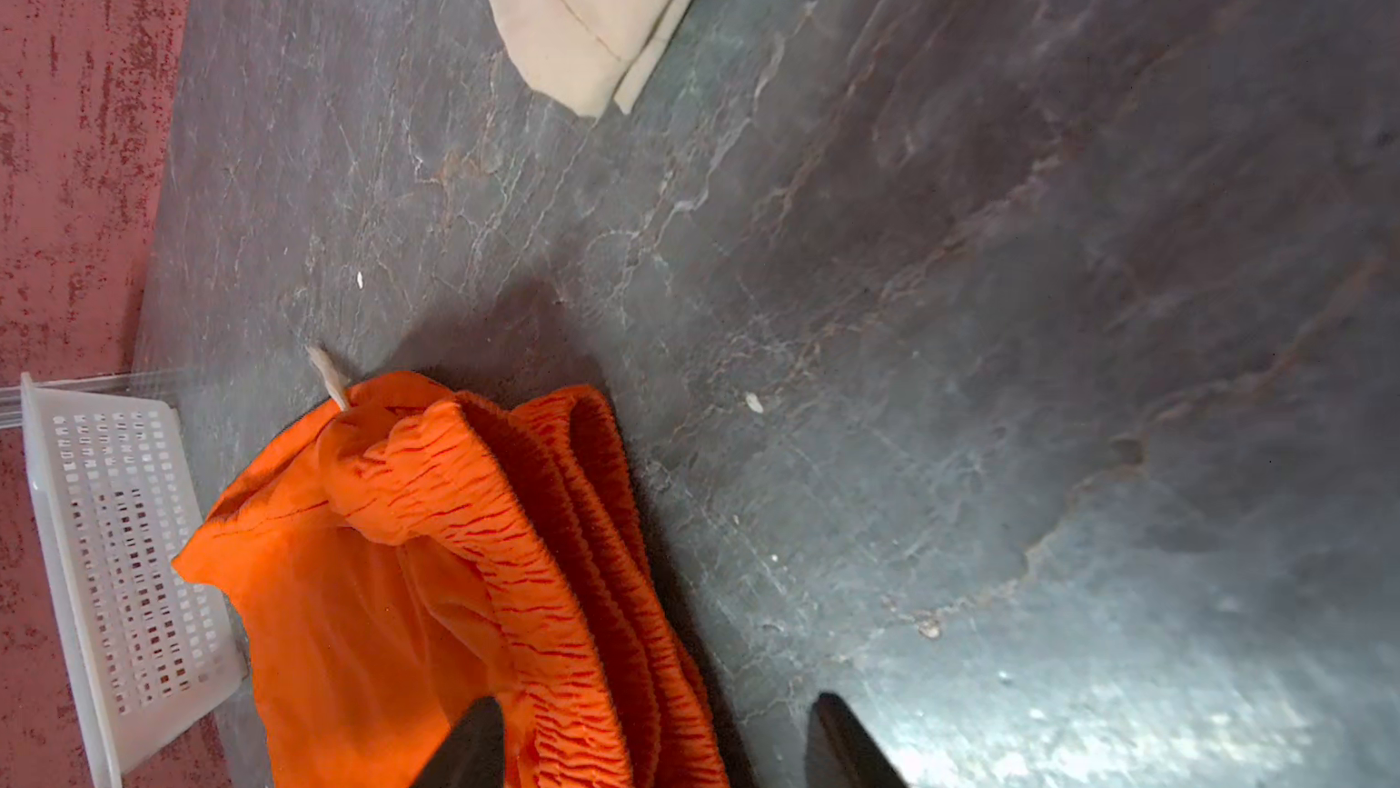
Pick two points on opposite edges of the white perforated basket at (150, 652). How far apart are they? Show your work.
Real size ≈ 29.6 cm
Edge pixels: (96, 395), (171, 739)
Size in the image = √((171 - 96)² + (739 - 395)²) = 352 px
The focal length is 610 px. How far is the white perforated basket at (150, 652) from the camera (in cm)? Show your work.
Distance from the camera = focal length · real size / size in the image = 610 · 29.6 / 352 = 51.3 cm
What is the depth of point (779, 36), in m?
0.146
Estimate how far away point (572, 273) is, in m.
0.205
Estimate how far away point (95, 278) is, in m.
0.656
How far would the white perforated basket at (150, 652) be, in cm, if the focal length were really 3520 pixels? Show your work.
Distance from the camera = focal length · real size / size in the image = 3520 · 29.6 / 352 = 296.0 cm
